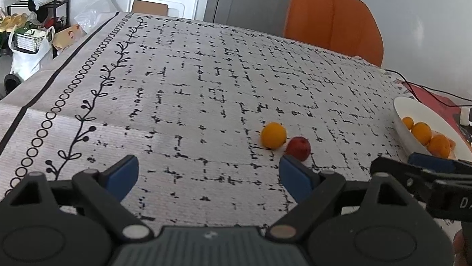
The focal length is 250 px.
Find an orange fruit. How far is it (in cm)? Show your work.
Position in the image: (273, 134)
Endpoints: (273, 122), (273, 149)
Apparent size = 149 - 122 = 27 px
Actual size ≈ 2.5 cm
Depth = focal length × actual size / apparent size = 250 × 2.5 / 27 = 23.1 cm
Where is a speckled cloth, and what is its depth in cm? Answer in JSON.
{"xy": [181, 94], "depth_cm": 26.6}
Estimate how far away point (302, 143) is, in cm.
21.8
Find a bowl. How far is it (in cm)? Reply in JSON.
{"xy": [406, 106], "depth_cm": 33.1}
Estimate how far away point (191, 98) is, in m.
0.26
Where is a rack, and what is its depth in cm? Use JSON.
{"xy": [61, 0], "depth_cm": 145.1}
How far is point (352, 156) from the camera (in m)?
0.24
